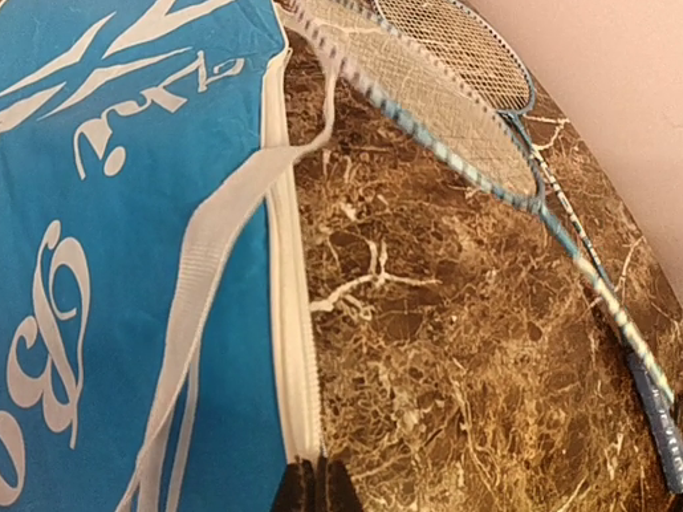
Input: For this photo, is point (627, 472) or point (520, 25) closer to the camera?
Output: point (627, 472)
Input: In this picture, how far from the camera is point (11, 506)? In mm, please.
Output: 143
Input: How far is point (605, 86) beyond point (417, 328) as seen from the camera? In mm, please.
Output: 244
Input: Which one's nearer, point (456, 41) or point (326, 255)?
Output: point (326, 255)
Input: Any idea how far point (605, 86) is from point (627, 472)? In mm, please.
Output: 481
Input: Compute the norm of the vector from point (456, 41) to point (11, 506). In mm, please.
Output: 565
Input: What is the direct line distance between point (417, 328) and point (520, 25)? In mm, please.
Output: 551
